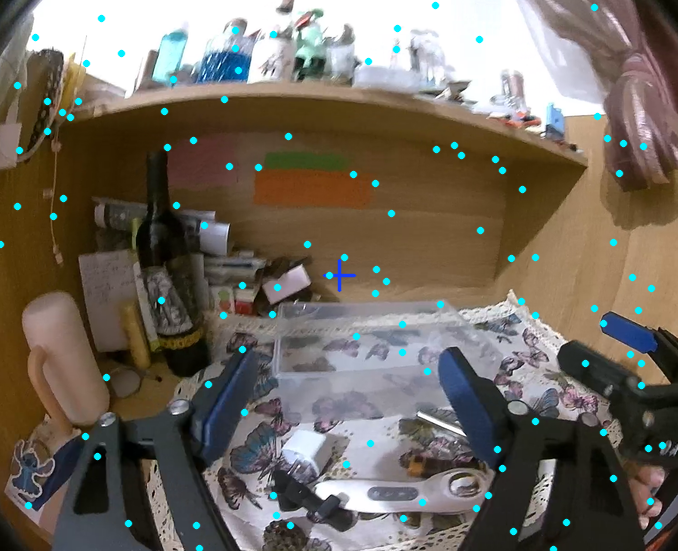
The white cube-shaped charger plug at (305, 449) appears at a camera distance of 8.0 inches.
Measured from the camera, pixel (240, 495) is 6.8 inches away.
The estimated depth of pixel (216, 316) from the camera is 14.6 inches.
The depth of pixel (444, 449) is 9.2 inches.
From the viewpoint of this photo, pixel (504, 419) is 2.5 inches away.
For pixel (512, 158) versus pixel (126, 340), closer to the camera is pixel (126, 340).
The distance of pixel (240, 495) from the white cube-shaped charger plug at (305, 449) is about 3.0 inches.
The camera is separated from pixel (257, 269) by 15.1 inches.
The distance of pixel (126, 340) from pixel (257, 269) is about 9.2 inches.
